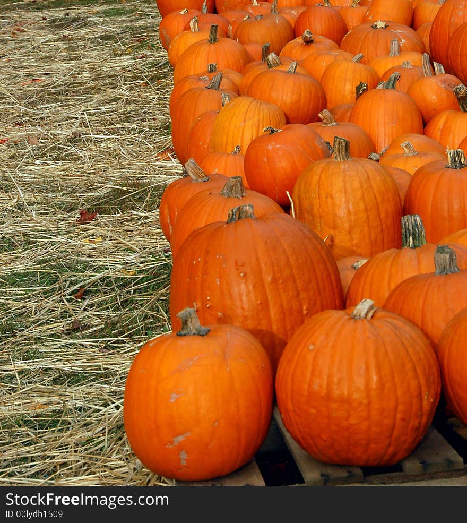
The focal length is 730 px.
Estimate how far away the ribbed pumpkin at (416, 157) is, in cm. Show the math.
Edge pixels: (379, 162), (444, 155)
Physical size ≈ 33.9 cm
Size in the image = √((444 - 379)² + (162 - 155)²) = 65 px
Distance from the camera = focal length · physical size / size in the image = 730 · 33.9 / 65 = 380.7 cm
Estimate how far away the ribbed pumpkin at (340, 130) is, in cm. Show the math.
Edge pixels: (310, 123), (370, 155)
Physical size ≈ 37.7 cm
Size in the image = √((370 - 310)² + (155 - 123)²) = 68 px
Distance from the camera = focal length · physical size / size in the image = 730 · 37.7 / 68 = 404.7 cm
